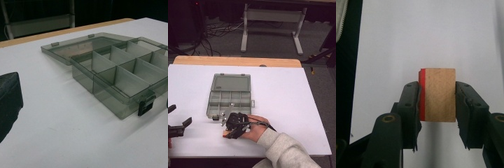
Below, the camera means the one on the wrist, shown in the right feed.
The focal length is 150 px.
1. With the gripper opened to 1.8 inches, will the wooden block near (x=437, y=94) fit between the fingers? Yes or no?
Yes.
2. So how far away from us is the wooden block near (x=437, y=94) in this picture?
3.4 inches.
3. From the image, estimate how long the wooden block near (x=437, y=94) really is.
1.2 inches.
